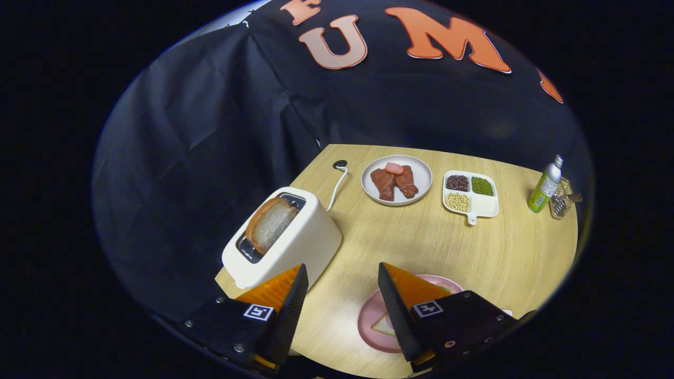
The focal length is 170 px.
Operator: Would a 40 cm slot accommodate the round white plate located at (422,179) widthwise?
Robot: yes
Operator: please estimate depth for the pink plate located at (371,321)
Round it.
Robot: about 22 cm
